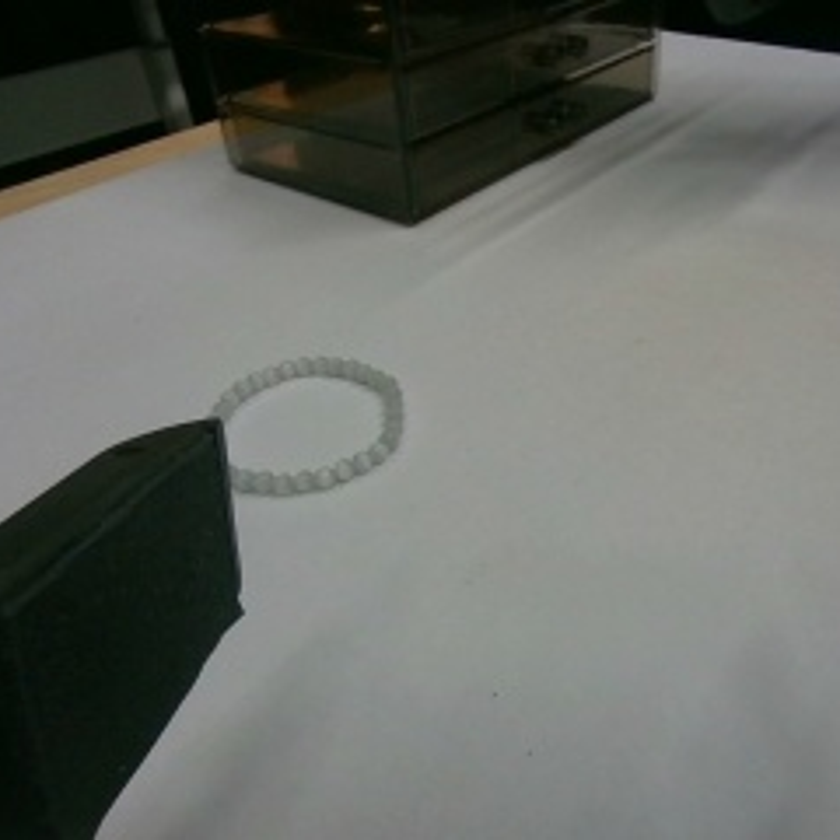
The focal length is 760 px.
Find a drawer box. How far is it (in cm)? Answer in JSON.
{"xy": [432, 85], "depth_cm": 32.7}
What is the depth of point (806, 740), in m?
0.15
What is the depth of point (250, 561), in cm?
19.4
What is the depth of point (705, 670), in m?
0.17
